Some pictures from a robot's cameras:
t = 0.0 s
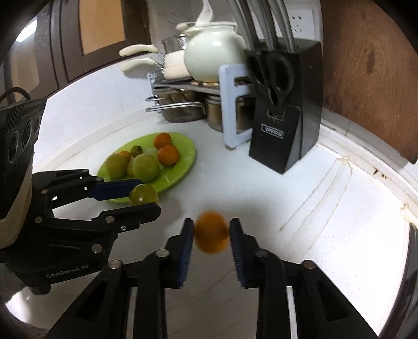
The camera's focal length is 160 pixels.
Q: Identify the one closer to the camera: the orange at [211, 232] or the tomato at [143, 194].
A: orange
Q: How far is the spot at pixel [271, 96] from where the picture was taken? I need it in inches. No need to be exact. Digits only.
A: 8
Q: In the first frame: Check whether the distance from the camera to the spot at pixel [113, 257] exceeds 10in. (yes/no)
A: no
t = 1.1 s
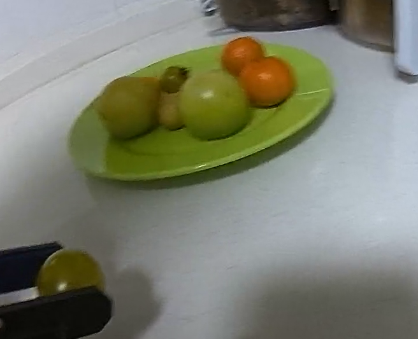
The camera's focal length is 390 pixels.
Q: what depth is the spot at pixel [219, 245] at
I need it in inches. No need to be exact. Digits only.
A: 8
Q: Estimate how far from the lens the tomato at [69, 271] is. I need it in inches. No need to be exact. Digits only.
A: 5
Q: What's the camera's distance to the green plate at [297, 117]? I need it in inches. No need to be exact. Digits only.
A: 10
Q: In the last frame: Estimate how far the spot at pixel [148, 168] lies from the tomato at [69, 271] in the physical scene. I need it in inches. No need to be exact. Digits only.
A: 5
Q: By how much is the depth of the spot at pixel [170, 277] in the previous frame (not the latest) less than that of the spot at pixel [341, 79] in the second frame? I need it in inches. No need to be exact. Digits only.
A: 11
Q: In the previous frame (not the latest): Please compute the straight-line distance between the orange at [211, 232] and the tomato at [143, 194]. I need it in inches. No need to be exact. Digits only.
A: 3
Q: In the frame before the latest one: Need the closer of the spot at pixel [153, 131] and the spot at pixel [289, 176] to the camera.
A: spot at pixel [289, 176]
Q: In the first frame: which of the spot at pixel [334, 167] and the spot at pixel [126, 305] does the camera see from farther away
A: spot at pixel [334, 167]
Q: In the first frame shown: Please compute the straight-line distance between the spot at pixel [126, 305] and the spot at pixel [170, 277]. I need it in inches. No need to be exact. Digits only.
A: 1
